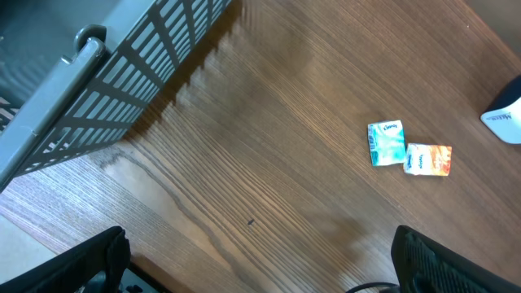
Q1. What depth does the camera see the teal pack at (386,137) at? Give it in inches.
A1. 17.2 inches

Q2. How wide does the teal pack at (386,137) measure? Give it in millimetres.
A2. 56 millimetres

